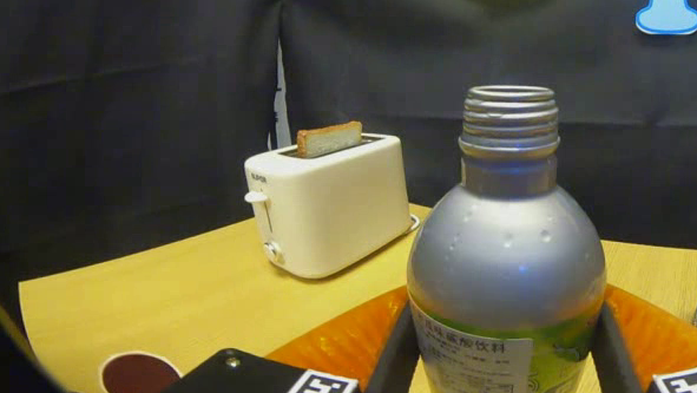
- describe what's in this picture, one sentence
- A gripper with orange fingers is around an open silver bottle, with a white toaster holding a slice of bread on a light wood table behind it and dark fabric in the background.
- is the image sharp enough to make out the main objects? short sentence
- Yes, the main objects are clear enough to make out, though the image is a little soft.
- Kindly provide the distance between the bottle at (506, 285) and the toaster at (329, 202). A rough figure will do. Tell me briefly.
- Somewhere around 15 inches.
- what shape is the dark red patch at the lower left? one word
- Round
- I need to know which of the toaster at (329, 202) and the bottle at (506, 285) is farther from the camera. Tell me briefly.
- The toaster sits farther back.
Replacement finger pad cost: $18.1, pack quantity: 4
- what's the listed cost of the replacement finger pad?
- $18.1
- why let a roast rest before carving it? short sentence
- Resting helps the meat hold on to its juices when it's cut.
